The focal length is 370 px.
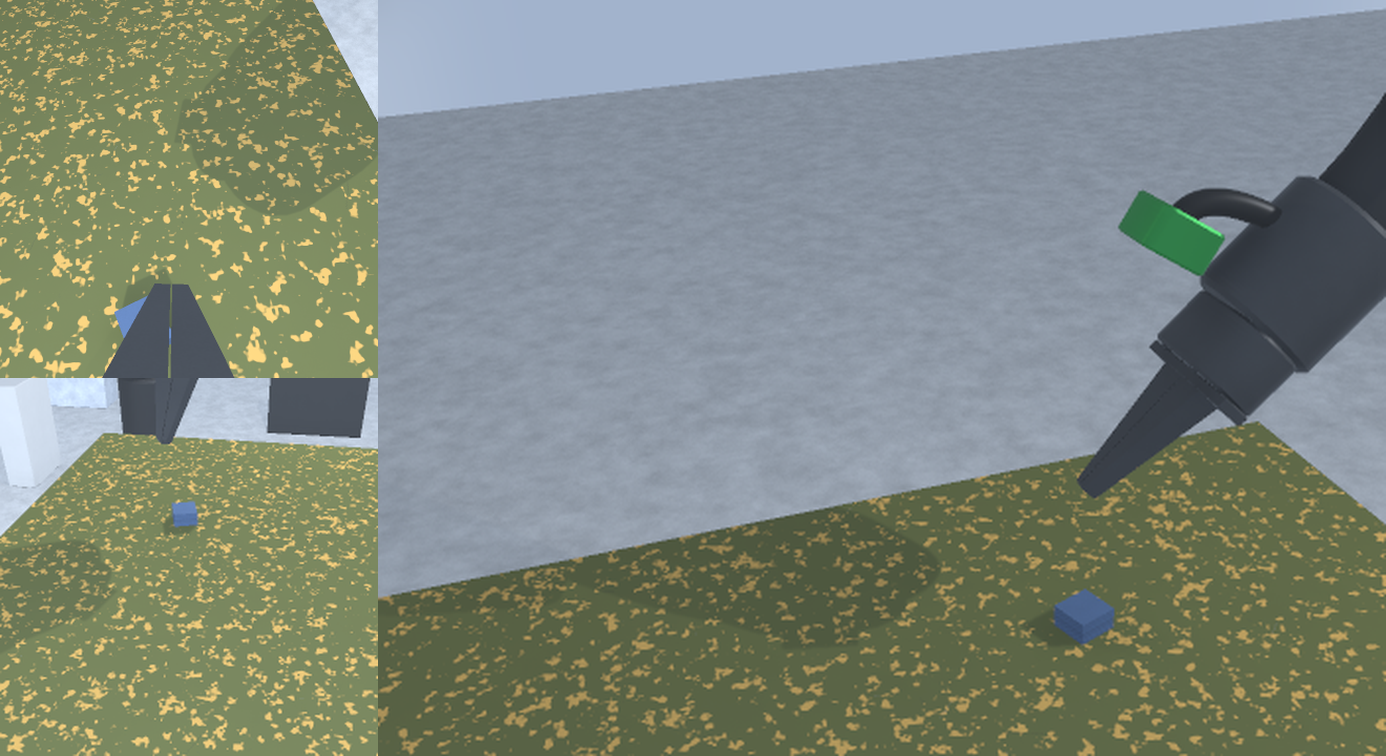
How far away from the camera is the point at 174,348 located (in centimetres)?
9.0

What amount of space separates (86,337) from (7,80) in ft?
0.72

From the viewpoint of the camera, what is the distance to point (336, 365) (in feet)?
0.58

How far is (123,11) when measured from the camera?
34.1 centimetres

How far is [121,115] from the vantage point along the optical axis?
27.1 centimetres

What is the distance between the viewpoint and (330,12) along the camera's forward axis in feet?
4.74

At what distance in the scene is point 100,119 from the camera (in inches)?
10.64

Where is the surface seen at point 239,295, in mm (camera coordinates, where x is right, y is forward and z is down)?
(26, 197, 56)

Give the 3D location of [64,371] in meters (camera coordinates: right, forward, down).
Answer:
(-0.062, 0.181, 0.090)

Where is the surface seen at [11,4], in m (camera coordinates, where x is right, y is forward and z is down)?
(-0.175, 0.359, -0.181)

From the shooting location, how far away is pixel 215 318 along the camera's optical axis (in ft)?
0.63

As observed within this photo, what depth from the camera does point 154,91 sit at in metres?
0.28

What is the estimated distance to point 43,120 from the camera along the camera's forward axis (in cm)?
27.3
